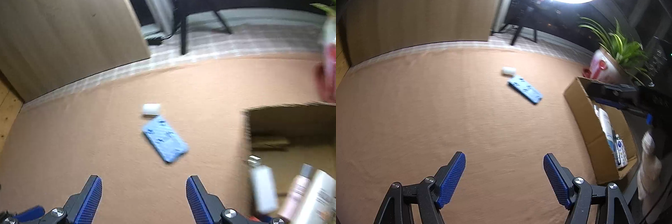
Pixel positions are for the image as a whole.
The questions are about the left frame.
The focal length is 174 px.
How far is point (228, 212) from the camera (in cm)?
7.4
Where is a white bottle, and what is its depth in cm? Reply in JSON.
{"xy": [263, 192], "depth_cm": 13.8}
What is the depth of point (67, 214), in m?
0.073
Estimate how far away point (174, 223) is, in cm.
19.8
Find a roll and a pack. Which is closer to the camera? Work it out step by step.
Roll: pixel (150, 109), depth ≈ 29.3 cm
Pack: pixel (165, 141), depth ≈ 25.6 cm
Depths: 25.6 < 29.3
Answer: pack
